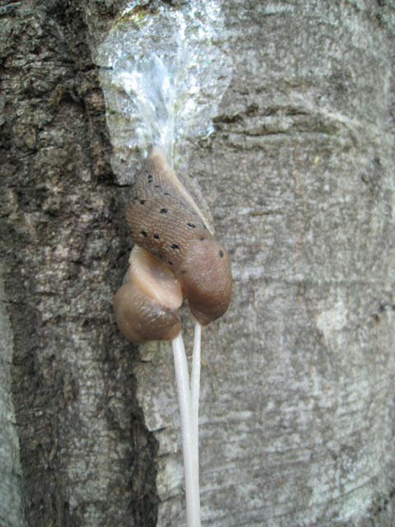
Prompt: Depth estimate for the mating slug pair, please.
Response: 28.6 centimetres

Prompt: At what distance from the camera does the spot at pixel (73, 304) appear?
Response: 30.0 centimetres

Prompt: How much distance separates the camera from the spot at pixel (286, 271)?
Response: 30.3 centimetres

